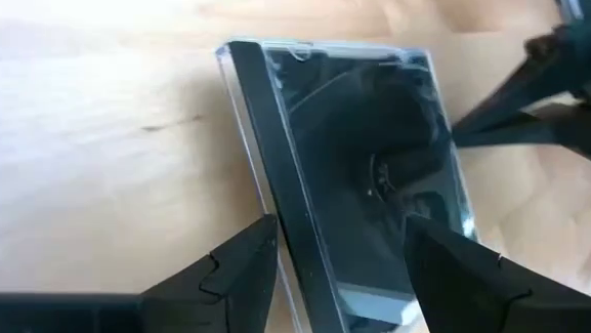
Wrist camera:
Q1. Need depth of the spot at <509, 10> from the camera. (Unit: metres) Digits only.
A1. 0.375

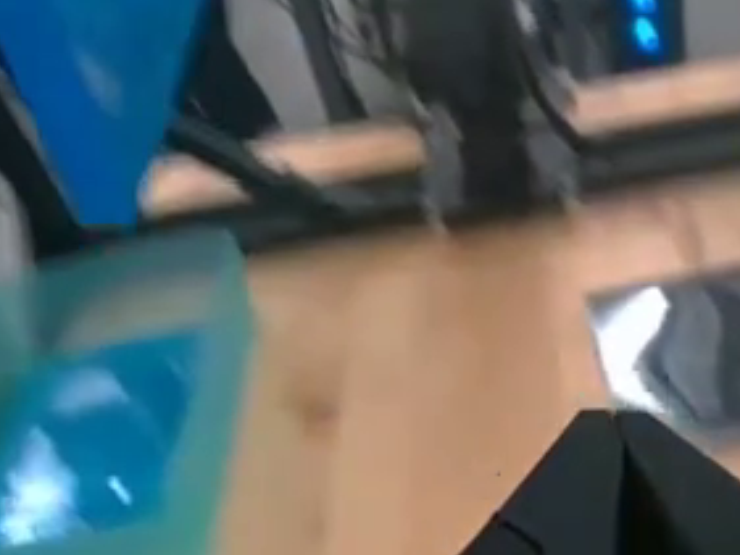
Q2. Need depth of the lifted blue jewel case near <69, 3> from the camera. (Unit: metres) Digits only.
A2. 0.182

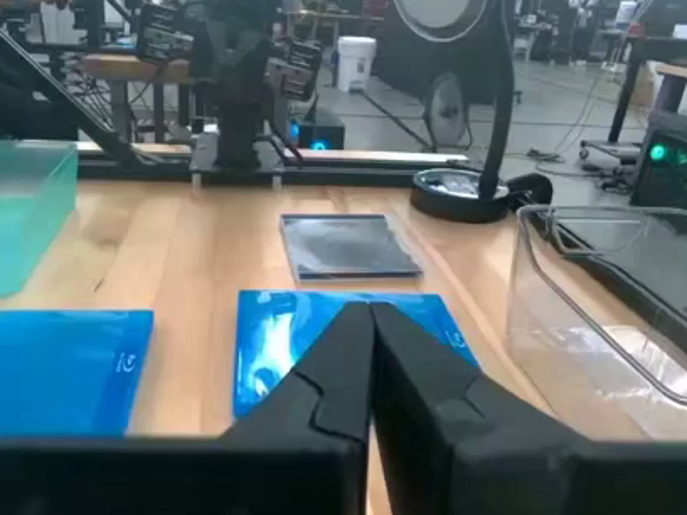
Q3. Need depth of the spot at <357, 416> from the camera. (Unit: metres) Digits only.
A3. 0.062

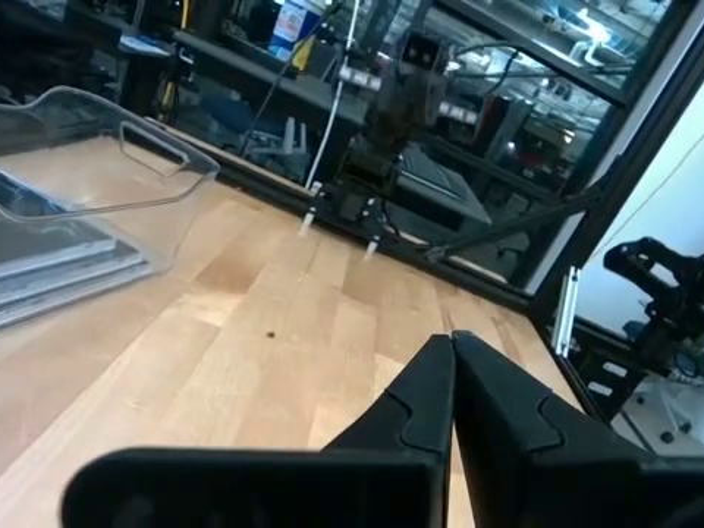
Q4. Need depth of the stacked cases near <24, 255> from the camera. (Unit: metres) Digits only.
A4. 0.393

